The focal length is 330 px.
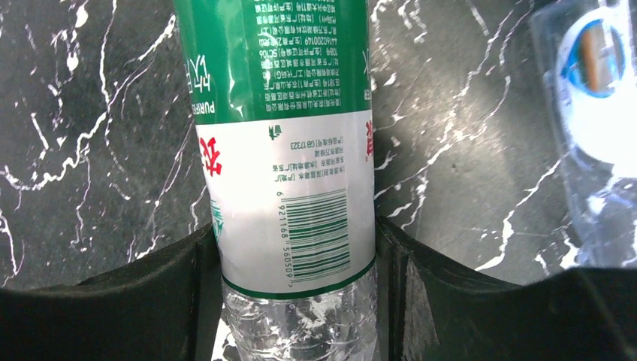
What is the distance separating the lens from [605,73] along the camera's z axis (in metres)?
0.127

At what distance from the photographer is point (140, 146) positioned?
164mm

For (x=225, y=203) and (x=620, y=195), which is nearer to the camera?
(x=225, y=203)

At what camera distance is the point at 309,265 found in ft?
0.337

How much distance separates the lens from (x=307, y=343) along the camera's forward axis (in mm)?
110

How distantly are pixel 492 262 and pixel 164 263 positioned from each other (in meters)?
0.141

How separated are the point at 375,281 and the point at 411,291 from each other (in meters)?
0.040

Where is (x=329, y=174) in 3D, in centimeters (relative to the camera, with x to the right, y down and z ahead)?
(0.3, -0.3, 9.8)

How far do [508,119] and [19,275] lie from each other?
0.932 ft

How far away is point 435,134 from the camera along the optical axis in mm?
143

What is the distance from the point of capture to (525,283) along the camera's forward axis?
0.501 feet

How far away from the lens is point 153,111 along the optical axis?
159 mm

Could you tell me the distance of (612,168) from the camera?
0.135m

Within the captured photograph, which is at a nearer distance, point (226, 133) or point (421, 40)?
point (226, 133)

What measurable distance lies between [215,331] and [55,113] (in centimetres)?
14.2

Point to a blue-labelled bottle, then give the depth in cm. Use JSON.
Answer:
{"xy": [593, 113], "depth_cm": 13.1}

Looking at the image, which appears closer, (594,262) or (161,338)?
(161,338)

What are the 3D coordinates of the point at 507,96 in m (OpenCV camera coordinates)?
(0.079, -0.036, 0.135)
